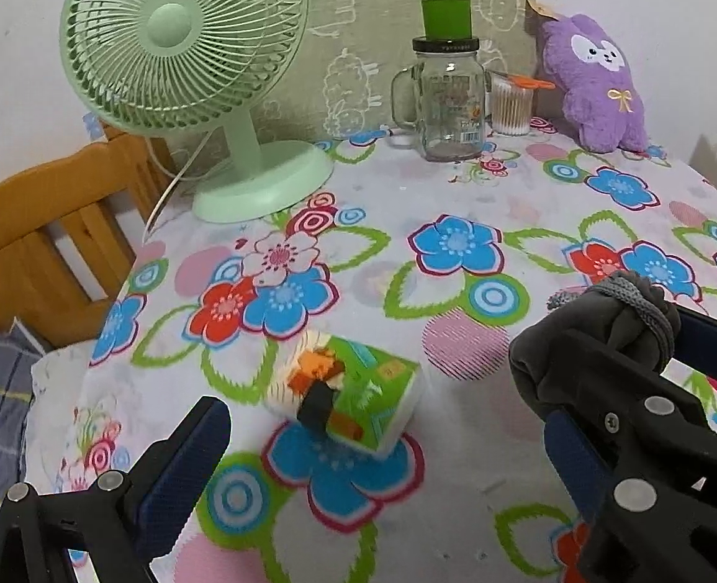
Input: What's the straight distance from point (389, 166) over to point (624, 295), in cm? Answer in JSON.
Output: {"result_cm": 35}
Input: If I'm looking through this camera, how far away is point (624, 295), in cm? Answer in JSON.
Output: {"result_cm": 10}
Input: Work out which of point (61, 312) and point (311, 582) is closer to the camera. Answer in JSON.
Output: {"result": "point (311, 582)"}
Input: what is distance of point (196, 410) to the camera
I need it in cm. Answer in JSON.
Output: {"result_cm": 10}
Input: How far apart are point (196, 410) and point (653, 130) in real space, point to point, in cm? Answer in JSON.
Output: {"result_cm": 82}
